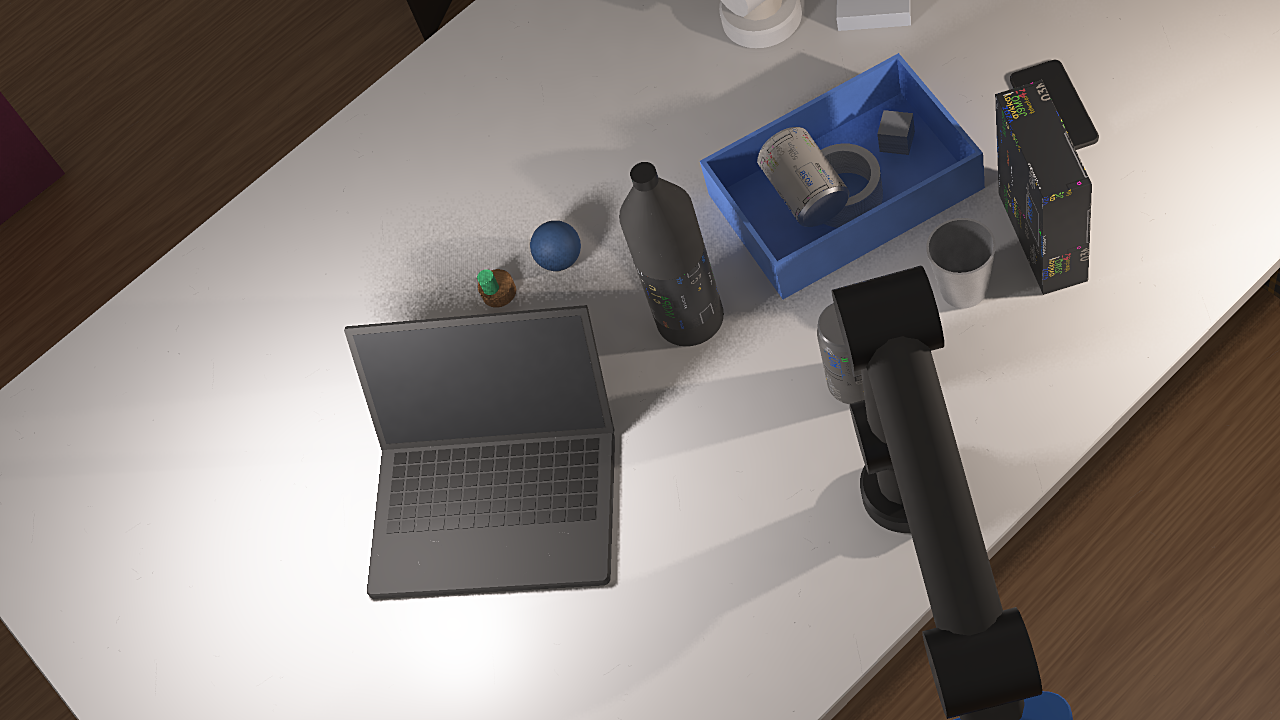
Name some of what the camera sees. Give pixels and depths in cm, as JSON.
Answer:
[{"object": "cylinder", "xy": [487, 282], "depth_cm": 226.4}, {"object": "block", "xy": [896, 132], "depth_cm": 227.0}]

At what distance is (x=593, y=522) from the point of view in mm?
2102

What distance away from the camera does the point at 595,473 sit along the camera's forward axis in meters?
2.134

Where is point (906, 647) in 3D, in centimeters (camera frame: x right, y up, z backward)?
(43.1, -46.5, -282.8)

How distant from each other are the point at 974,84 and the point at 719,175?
0.366m

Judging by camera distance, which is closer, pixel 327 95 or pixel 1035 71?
pixel 1035 71

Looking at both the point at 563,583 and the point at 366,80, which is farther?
the point at 366,80

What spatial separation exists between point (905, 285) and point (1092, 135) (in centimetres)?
75.4

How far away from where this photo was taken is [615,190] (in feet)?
7.756

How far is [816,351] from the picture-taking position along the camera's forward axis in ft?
7.137

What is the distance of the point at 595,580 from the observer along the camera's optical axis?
2.062m

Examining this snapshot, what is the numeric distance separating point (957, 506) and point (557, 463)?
2.281 feet

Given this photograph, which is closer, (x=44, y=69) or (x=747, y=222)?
(x=747, y=222)

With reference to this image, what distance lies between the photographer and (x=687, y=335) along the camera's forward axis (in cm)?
219.3

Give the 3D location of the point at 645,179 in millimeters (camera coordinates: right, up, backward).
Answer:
(6, 203, -1970)

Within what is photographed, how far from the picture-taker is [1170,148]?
222.5cm

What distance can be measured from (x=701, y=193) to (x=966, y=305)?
1.302 feet

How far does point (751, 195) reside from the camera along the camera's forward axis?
231.2 centimetres
